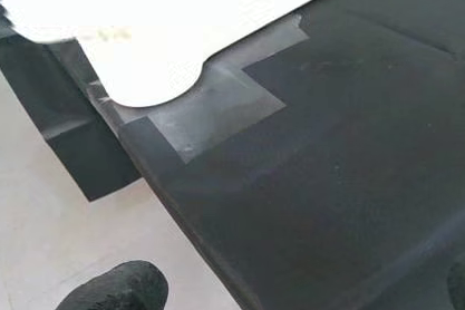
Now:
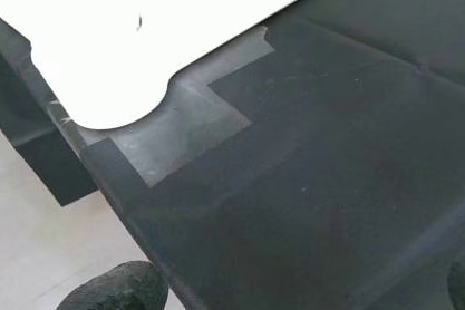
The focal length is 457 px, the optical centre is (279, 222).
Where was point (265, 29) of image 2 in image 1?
[300, 17]
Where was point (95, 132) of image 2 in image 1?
[133, 110]
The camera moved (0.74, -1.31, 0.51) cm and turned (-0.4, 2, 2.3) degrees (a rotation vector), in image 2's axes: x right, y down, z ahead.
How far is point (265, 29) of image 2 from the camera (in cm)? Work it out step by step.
Match in image 1: (300, 17)
Lens distortion: small
Corrected for the turn = (300, 17) rotated by (0.4, -2, -2.3) degrees = (276, 13)
Parallax in y = 13 - 29 = -16 px
Pixels from centre = 13 - 222 = -209 px
Depth = (focal length · move down - pixels from centre · move ahead) / parallax = (457 · (-1.31) - (-209) · 0.51) / (-16) = (-598.67 - (-106.59)) / (-16) = -492.08 / (-16) = 30.8 cm
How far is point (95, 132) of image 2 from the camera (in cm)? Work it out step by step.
Match in image 1: (133, 110)
Lens distortion: small
Corrected for the turn = (133, 110) rotated by (0.4, -2, -2.3) degrees = (110, 112)
Parallax in y = 112 - 132 = -20 px
Pixels from centre = 112 - 222 = -110 px
Depth = (focal length · move down - pixels from centre · move ahead) / parallax = (457 · (-1.31) - (-110) · 0.51) / (-20) = (-598.67 - (-56.1)) / (-20) = -542.57 / (-20) = 27.1 cm
